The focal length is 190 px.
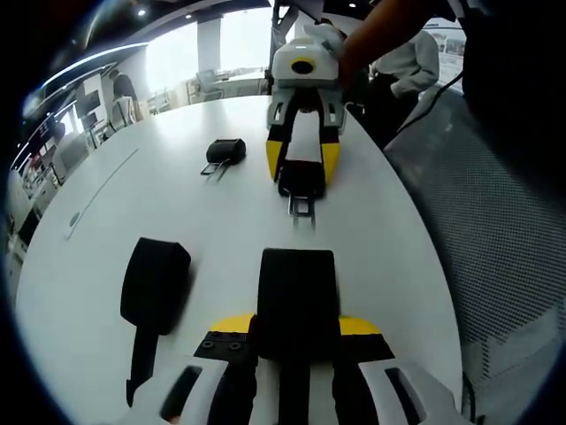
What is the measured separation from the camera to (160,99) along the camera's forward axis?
246.0cm

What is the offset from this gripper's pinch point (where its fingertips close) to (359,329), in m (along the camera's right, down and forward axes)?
(0.032, -0.004, -0.032)

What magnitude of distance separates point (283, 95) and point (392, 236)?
0.701 feet

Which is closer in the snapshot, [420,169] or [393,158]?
[420,169]

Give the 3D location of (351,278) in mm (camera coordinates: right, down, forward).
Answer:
(49, 42, 143)

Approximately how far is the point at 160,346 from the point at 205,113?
1.863ft

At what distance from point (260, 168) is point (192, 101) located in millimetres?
4248

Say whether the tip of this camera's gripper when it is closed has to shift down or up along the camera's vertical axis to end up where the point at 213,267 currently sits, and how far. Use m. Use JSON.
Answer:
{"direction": "up", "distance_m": 0.024}

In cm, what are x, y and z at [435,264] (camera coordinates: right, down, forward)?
(15.0, 3.9, 15.1)

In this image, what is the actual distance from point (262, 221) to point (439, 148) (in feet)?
0.835

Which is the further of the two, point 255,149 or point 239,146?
point 255,149

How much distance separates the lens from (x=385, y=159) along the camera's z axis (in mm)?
277

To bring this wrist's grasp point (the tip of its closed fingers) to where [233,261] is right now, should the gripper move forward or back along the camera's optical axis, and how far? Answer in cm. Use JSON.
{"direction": "forward", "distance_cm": 3.3}

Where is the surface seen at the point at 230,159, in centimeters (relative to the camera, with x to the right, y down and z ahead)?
(-8.6, -9.4, 24.2)

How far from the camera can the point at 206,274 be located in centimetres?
13.9

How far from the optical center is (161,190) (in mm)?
207

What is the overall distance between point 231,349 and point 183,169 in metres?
0.259

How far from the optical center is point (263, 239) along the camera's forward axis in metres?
0.165

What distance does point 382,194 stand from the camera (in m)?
0.215

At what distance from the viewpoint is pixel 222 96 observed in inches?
66.74

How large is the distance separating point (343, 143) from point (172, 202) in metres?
0.286

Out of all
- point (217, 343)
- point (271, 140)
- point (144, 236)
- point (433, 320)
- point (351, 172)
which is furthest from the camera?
point (351, 172)

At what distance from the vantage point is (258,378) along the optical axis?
0.092m

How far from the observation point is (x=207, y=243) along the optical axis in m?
0.159

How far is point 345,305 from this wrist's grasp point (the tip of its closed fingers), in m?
0.039

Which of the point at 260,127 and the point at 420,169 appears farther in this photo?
the point at 260,127

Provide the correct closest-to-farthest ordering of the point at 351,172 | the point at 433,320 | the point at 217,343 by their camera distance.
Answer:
the point at 217,343 < the point at 433,320 < the point at 351,172
